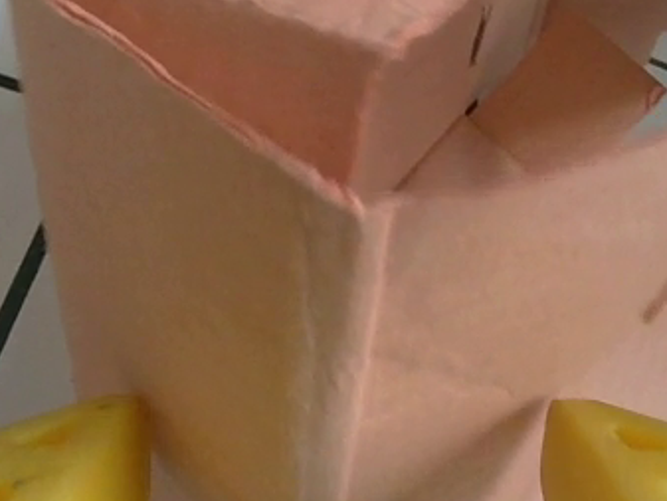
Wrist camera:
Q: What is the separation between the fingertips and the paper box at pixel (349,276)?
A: around 4.4 centimetres
